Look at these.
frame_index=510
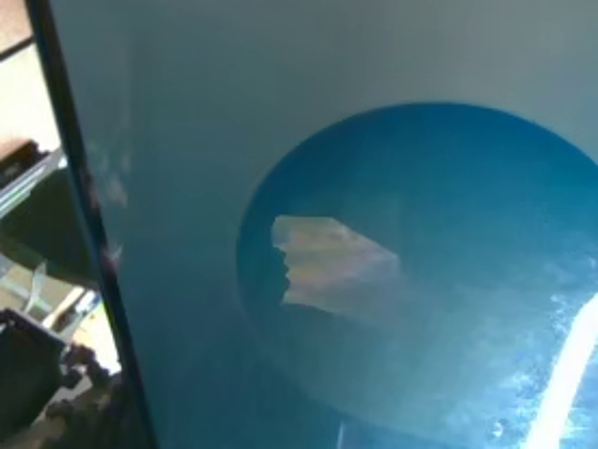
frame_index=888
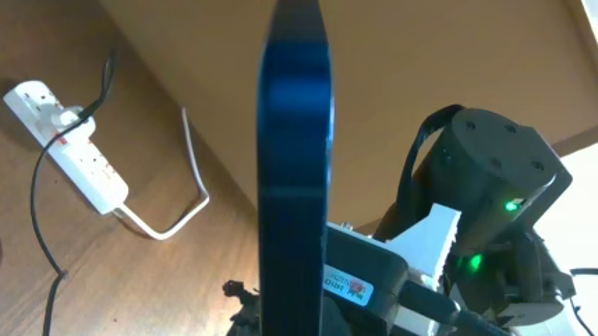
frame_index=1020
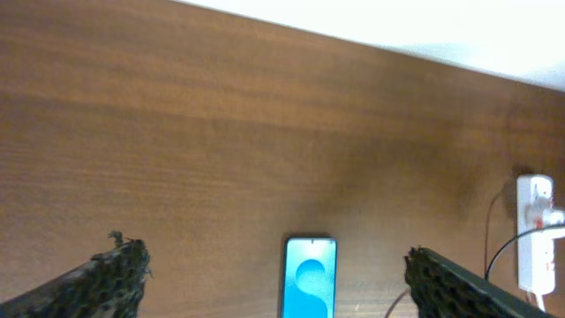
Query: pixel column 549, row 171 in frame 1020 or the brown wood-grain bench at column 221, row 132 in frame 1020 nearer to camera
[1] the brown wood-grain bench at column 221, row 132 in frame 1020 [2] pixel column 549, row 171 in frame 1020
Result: [1] the brown wood-grain bench at column 221, row 132 in frame 1020
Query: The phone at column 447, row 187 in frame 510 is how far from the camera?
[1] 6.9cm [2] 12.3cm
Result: [1] 6.9cm
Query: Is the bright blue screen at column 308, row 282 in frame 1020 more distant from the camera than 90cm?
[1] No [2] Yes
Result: [1] No
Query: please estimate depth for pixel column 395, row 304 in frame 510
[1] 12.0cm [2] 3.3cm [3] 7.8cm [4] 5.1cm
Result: [3] 7.8cm
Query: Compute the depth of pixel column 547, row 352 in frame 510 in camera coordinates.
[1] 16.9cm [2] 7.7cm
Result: [2] 7.7cm
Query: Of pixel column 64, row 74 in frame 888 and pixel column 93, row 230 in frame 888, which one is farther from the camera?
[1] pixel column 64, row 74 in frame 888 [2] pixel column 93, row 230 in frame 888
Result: [1] pixel column 64, row 74 in frame 888
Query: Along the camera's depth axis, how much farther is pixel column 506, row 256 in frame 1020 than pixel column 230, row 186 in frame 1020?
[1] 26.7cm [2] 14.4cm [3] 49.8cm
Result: [2] 14.4cm
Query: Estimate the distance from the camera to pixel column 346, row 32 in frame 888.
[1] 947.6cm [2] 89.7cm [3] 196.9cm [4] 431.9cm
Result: [2] 89.7cm
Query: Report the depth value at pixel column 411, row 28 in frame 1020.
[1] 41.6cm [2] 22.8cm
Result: [1] 41.6cm
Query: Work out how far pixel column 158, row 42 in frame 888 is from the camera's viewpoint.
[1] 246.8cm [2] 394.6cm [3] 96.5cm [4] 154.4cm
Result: [3] 96.5cm
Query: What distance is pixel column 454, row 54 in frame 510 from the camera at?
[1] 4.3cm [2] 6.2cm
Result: [2] 6.2cm
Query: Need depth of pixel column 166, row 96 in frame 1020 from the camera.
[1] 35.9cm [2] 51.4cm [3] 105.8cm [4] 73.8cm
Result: [1] 35.9cm
